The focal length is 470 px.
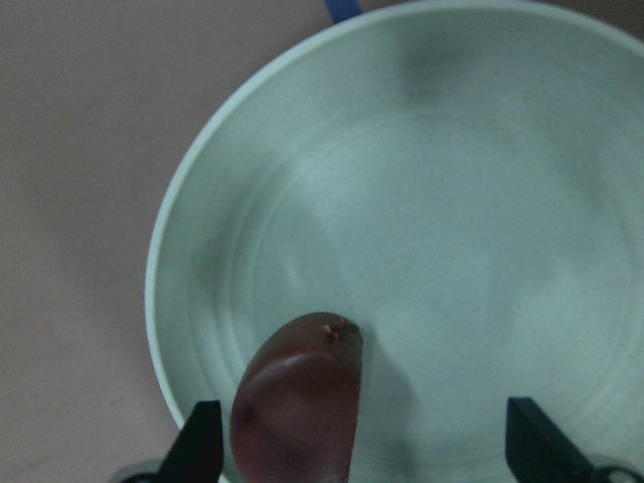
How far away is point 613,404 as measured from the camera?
17.2cm

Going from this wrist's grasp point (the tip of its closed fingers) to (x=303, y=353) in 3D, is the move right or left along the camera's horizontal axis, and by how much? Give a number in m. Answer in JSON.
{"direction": "left", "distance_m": 0.019}

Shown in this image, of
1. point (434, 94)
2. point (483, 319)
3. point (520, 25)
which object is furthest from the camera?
point (483, 319)

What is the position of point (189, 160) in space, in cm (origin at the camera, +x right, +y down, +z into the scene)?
(-4.1, -2.5, 14.2)

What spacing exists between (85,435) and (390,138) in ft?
0.577

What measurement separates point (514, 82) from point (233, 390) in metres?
0.145

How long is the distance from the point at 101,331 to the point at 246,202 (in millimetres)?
83

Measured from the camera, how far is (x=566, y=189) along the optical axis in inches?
6.24

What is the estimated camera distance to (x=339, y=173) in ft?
0.530

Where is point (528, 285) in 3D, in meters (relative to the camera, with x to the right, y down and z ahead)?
(0.073, 0.015, 0.168)

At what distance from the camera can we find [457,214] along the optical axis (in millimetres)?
163

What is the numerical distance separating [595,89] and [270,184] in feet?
0.346

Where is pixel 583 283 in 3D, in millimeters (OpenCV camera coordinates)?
(92, 14, 166)

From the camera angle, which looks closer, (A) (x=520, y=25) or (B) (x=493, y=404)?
(A) (x=520, y=25)

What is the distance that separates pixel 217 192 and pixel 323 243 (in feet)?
0.134

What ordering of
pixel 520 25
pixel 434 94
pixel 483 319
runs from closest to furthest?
pixel 520 25
pixel 434 94
pixel 483 319

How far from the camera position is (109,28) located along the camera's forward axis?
0.159 metres

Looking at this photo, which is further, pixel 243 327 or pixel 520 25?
pixel 243 327

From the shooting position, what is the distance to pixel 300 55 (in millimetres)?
134

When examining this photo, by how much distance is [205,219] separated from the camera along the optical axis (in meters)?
0.157

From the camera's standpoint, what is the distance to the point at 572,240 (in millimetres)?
163

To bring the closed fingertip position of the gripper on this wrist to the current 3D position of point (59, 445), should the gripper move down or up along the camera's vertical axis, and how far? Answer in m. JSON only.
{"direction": "down", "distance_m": 0.030}

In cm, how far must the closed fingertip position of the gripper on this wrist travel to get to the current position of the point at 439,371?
3.7

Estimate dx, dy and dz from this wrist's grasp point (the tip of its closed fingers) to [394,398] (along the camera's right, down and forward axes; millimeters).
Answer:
(15, 3, 21)

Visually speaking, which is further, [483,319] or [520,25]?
[483,319]

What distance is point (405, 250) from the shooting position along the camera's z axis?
0.167 metres

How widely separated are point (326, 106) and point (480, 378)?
0.115 metres
